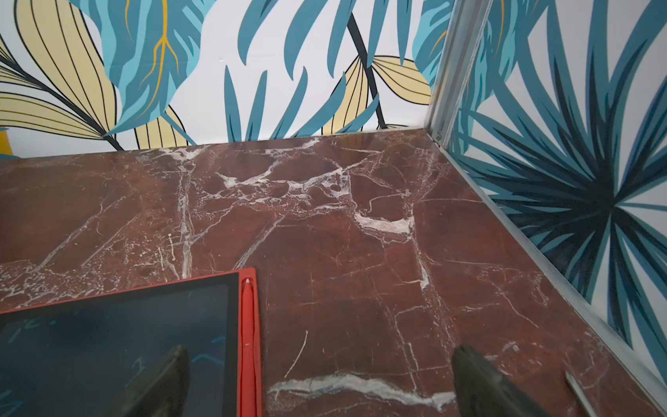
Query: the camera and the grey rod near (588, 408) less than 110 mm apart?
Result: No.
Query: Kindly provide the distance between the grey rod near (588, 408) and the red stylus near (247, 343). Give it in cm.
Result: 23.2
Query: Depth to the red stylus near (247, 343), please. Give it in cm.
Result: 19.8
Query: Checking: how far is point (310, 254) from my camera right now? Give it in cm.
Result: 26.3
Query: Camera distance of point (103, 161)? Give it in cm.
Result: 36.1
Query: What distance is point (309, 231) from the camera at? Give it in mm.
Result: 284
